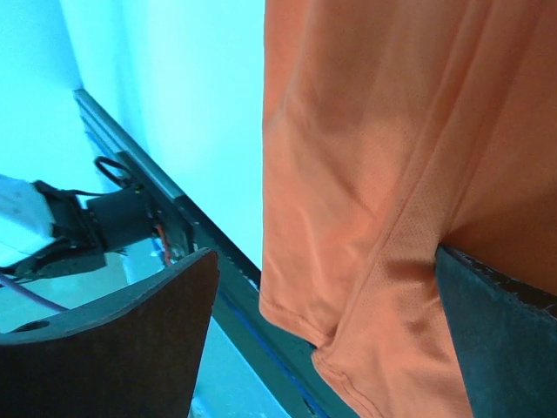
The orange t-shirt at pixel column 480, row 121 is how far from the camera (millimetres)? 116
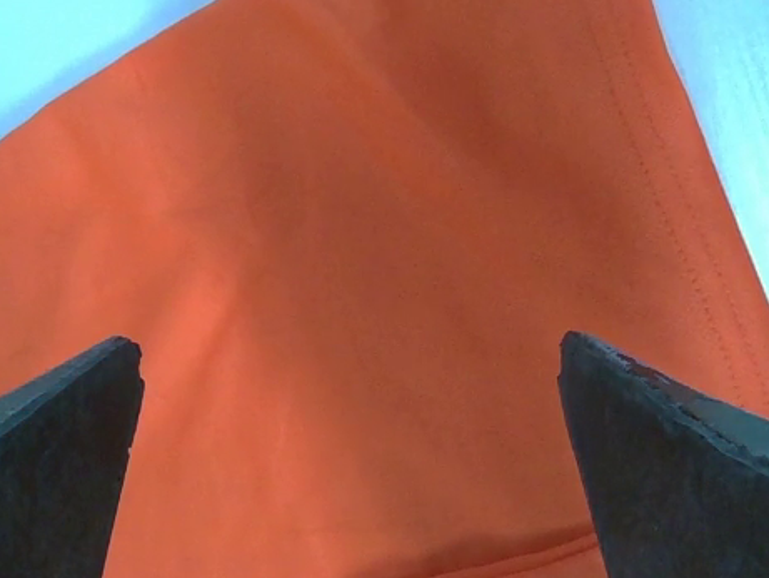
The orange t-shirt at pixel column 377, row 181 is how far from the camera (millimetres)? 242
